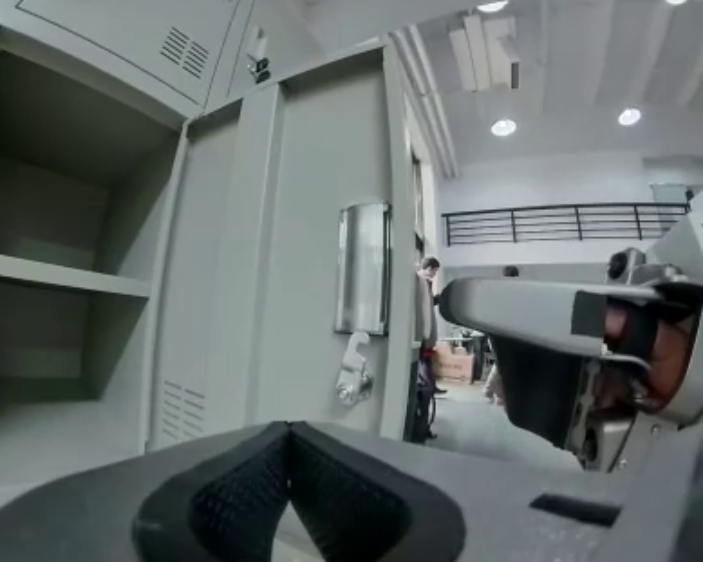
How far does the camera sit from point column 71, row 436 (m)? 0.195 meters
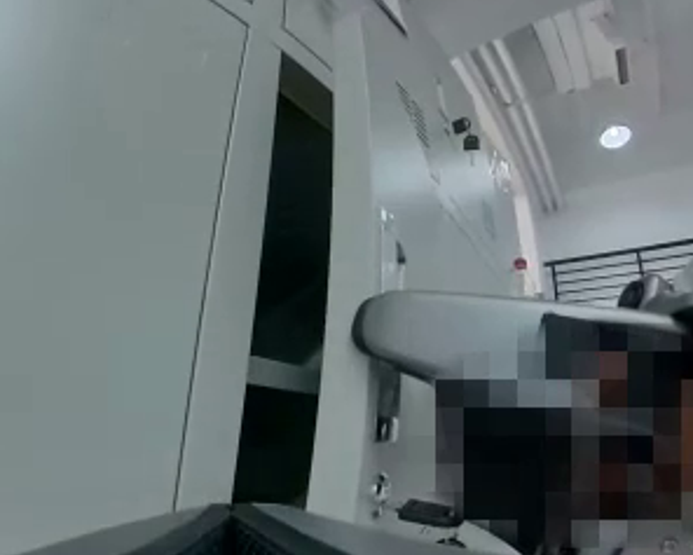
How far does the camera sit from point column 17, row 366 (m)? 0.077 meters
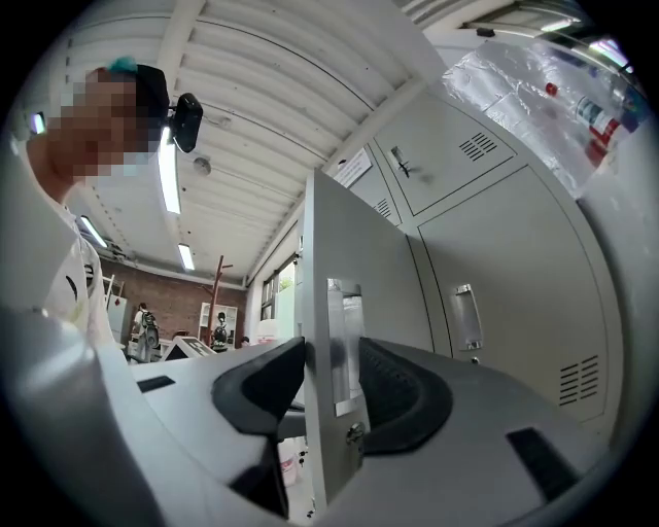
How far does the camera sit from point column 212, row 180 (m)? 1.584 meters
